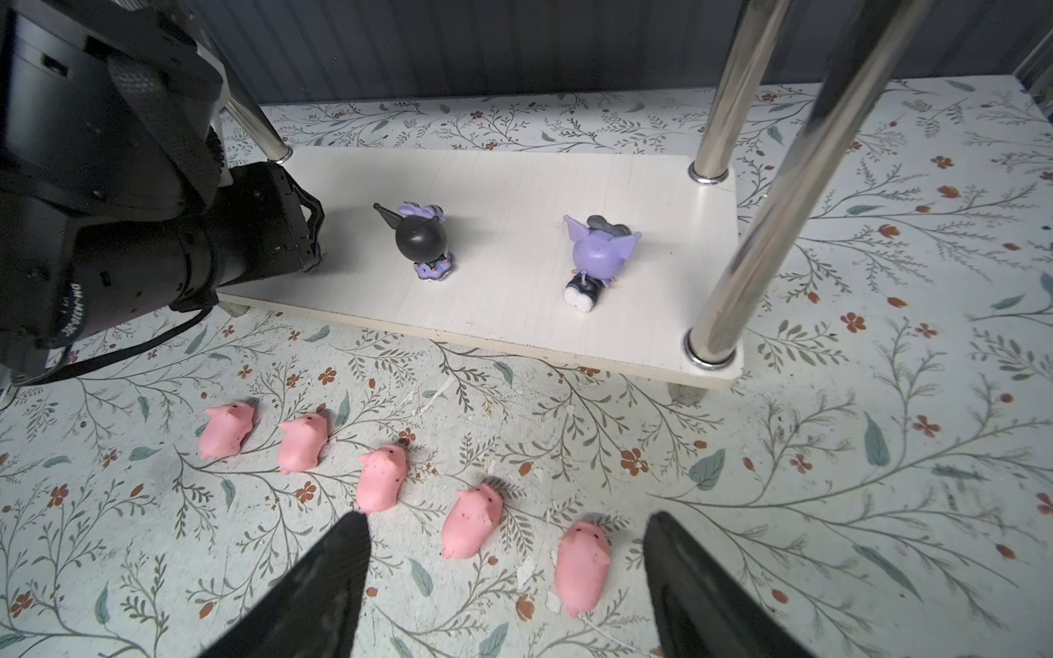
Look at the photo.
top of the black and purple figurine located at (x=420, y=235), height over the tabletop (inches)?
Its top is 4.8 in up.

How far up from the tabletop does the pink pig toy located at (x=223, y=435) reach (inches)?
It's 1.1 in tall.

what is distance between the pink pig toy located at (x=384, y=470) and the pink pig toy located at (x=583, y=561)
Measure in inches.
The distance is about 5.8 in.

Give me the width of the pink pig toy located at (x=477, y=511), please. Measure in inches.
About 1.2 in across.

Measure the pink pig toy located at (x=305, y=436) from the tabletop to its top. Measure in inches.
It stands 1.1 in high.

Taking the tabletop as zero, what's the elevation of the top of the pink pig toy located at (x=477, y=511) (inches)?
It reaches 1.0 in.

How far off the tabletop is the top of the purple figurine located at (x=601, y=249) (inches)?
It reaches 4.2 in.

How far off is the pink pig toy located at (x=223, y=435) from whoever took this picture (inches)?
Estimated at 12.2 in.

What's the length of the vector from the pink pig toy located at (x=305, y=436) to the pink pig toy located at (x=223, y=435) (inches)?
It's about 3.1 in.

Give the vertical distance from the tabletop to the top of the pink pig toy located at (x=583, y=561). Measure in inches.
Its top is 1.0 in up.

